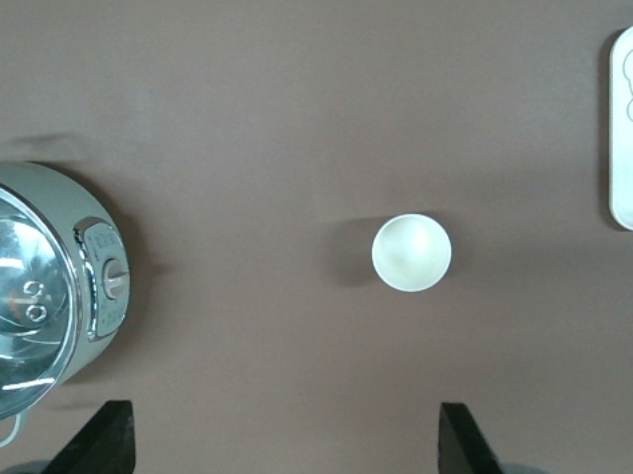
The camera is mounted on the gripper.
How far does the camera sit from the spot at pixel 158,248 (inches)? 23.5 in
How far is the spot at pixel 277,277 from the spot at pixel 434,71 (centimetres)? 28.7 cm
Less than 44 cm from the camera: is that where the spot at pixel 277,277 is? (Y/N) N
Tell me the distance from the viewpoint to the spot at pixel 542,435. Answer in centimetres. 62.0 cm
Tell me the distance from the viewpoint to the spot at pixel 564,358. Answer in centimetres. 60.5 cm
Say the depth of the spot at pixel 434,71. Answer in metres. 0.561 m
